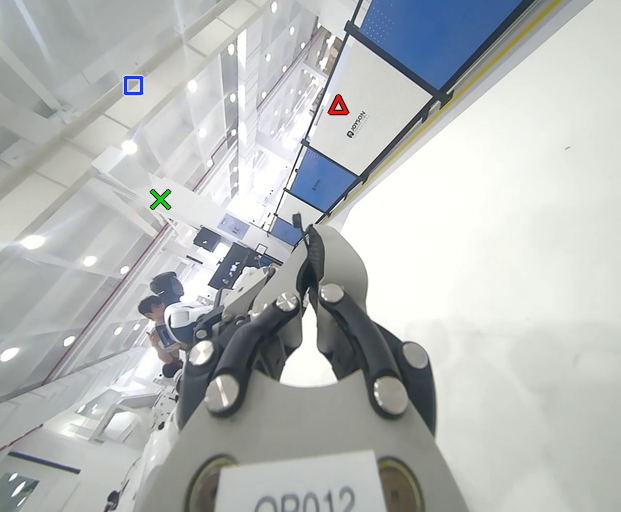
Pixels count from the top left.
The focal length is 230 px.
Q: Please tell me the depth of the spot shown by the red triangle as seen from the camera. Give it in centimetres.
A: approximately 242 cm
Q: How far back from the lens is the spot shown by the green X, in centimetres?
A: approximately 499 cm
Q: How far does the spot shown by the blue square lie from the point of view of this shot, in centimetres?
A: approximately 428 cm
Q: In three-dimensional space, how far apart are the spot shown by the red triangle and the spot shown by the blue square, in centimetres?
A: approximately 460 cm
